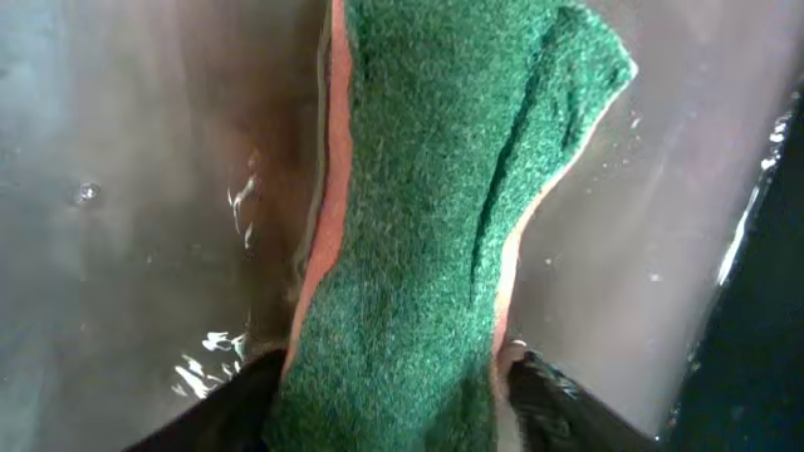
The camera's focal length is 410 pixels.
> How far must the end effector travel sideways and vertically to aim directly at the green sponge at pixel (439, 226)? I need it in mm.
Right 7 mm, up 41 mm.
